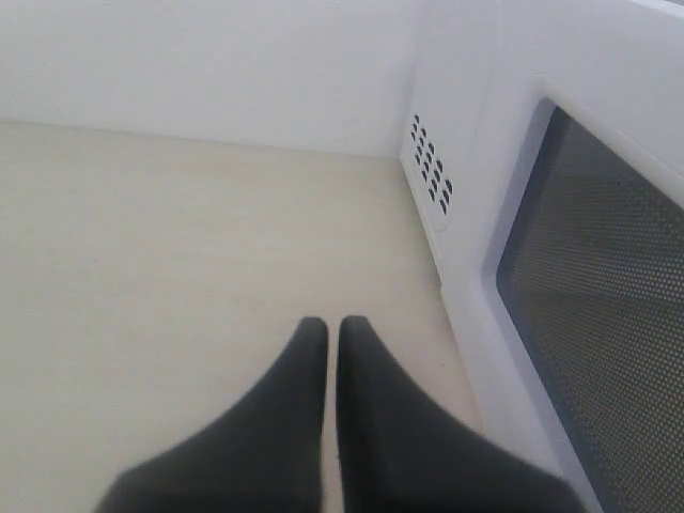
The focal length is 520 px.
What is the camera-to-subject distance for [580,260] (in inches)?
10.37

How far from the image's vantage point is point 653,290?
0.21 metres

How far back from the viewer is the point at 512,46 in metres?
0.34

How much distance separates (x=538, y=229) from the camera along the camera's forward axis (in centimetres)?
30.6

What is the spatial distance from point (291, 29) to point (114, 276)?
32.8 centimetres

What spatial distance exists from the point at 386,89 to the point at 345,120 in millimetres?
61

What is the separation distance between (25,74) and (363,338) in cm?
63.8

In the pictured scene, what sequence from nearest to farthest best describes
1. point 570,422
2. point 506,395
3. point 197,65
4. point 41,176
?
1. point 570,422
2. point 506,395
3. point 41,176
4. point 197,65

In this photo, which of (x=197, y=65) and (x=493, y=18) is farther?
(x=197, y=65)

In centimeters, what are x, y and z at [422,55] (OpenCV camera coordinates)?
(9.2, -19.8, 58.9)

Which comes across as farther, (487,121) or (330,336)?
(487,121)

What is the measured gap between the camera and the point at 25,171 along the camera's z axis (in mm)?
541

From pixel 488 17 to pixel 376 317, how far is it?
0.24m

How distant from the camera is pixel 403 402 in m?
0.08

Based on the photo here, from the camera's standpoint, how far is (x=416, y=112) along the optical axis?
59.0 centimetres

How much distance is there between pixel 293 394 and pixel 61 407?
11.51 inches

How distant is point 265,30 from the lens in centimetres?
58.0

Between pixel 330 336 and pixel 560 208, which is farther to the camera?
pixel 560 208

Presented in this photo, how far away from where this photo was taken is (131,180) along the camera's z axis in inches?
21.78

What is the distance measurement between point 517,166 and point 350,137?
0.36m

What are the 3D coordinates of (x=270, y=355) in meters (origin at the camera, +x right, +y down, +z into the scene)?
(-0.048, 0.086, 0.368)

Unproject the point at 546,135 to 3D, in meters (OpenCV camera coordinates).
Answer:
(0.116, -0.055, 0.298)

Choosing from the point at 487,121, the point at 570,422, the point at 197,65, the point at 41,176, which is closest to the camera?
the point at 570,422
